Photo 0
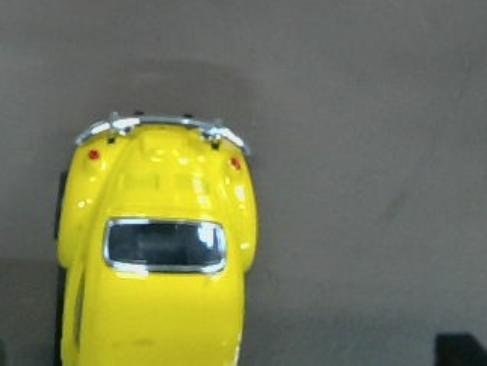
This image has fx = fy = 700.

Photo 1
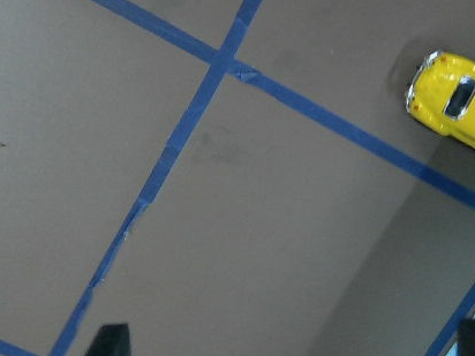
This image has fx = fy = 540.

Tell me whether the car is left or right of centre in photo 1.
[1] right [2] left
[1]
